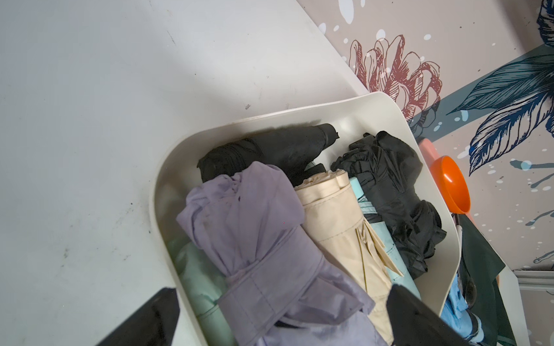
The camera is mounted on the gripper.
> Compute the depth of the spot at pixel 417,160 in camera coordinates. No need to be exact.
I'd say 0.30 m.
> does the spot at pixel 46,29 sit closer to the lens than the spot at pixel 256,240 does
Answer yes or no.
No.
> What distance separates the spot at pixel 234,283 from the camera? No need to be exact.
Depth: 0.13 m.
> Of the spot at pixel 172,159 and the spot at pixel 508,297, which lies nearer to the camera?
The spot at pixel 172,159 is nearer.
